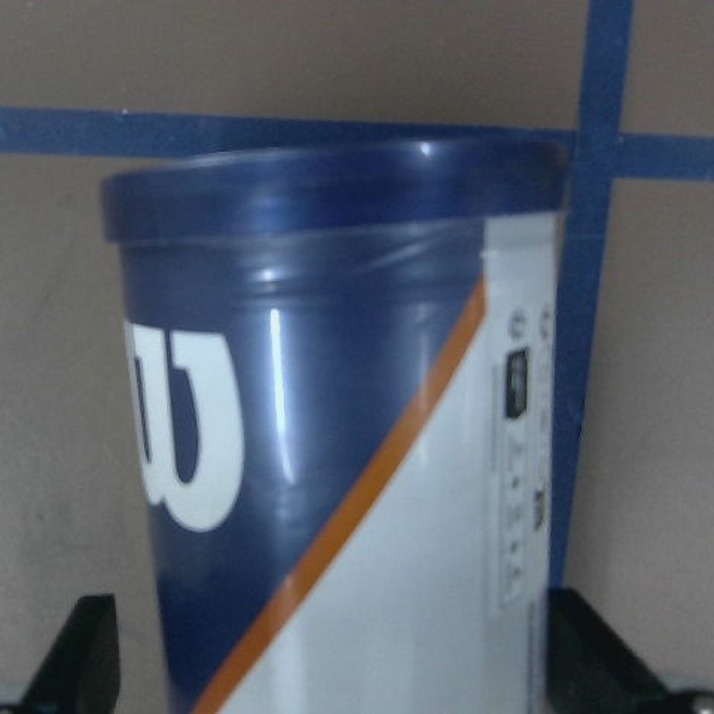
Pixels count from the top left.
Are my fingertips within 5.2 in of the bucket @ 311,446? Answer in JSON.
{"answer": true}

